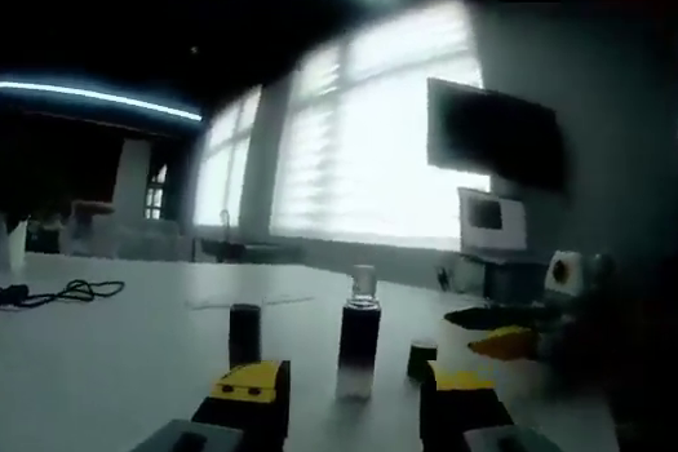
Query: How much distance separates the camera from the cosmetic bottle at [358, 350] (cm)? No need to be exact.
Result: The cosmetic bottle at [358, 350] sits about 21 cm away.
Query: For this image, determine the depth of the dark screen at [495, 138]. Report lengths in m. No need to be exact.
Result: Looks like 0.87 m.
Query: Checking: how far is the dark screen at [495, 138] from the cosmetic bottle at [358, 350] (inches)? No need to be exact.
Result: The distance is about 40 in.
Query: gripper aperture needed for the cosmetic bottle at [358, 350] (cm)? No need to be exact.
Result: Close to 3 cm.
